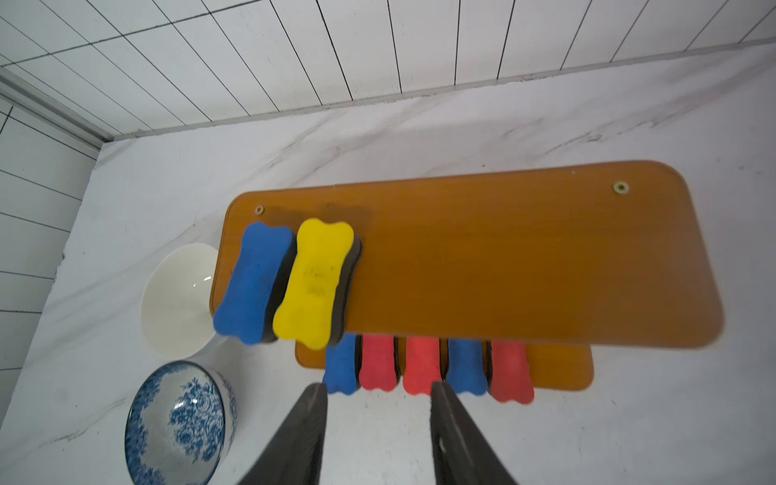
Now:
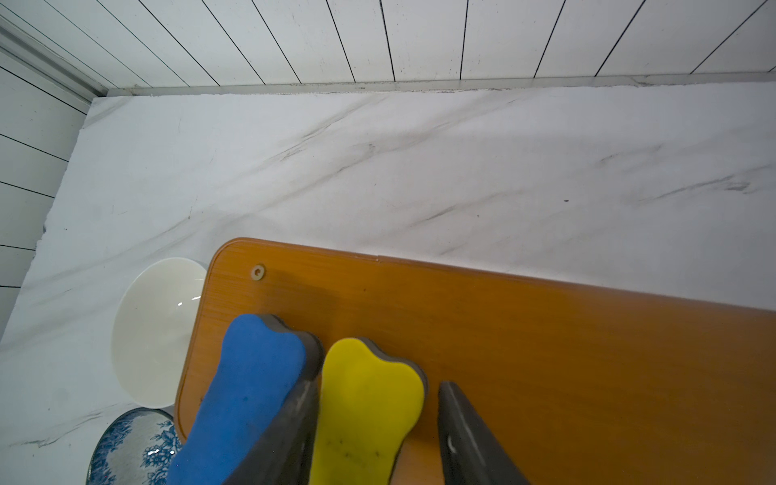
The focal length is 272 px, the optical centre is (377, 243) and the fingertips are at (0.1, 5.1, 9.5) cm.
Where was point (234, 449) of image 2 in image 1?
[254, 294]
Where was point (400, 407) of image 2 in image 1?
[341, 242]
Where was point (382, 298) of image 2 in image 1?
[337, 210]
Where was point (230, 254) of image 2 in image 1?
[240, 203]
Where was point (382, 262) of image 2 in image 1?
[337, 187]
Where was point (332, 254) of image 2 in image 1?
[305, 192]
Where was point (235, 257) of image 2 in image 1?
[243, 204]
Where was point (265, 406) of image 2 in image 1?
[271, 265]
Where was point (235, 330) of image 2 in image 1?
[248, 232]
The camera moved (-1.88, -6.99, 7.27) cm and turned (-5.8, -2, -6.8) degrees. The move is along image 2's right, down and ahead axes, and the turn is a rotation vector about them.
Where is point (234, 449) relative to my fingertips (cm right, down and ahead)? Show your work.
Match in image 1: (254, 294)
Lens distortion: small
Corrected for the turn = (254, 294) rotated by (5.8, 2, 6.8) degrees = (263, 252)
Disparity in y = 252 - 449 = -197 px
Pixels from centre = 252 - 243 = 9 px
Depth = (focal length * move down - pixels from centre * move ahead) / disparity = (272 * (-6.99) - 9 * 7.27) / (-197) = (-1901.28 - 65.43) / (-197) = -1966.71 / (-197) = 10.0 cm
Right of the camera: about -5.3 cm
Down from the camera: about 7.1 cm
Offset = (right, down, depth) - fingertips = (-5.3, 7.1, 10.0) - (0.1, 5.1, 9.5) = (-5.4, 2.0, 0.5) cm
Would the fingertips close on that exact spot? no
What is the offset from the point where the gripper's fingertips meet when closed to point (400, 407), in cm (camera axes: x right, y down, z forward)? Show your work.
Match in image 1: (341, 242)
Lens distortion: small
Corrected for the turn = (341, 242) rotated by (5.8, 2, 6.8) degrees = (352, 211)
Disparity in y = 211 - 407 = -196 px
Pixels from centre = 211 - 243 = -32 px
Depth = (focal length * move down - pixels from centre * move ahead) / disparity = (272 * (-6.99) - (-32) * 7.27) / (-196) = (-1901.28 - (-232.64)) / (-196) = -1668.64 / (-196) = 8.5 cm
Right of the camera: about 0.7 cm
Down from the camera: about 4.8 cm
Offset = (right, down, depth) - fingertips = (0.7, 4.8, 8.5) - (0.1, 5.1, 9.5) = (0.6, -0.3, -1.0) cm
Would the fingertips close on that exact spot? yes
